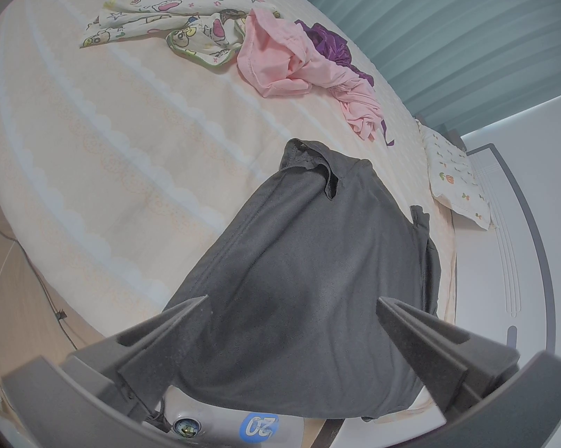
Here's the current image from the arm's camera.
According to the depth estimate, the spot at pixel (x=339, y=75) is 26.8 cm from the camera.
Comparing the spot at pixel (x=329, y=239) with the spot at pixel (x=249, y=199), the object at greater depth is the spot at pixel (x=329, y=239).
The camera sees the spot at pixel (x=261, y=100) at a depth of 21.6 cm.
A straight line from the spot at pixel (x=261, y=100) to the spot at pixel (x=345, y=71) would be 21.6 cm long.
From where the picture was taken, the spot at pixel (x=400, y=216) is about 34.0 cm away.
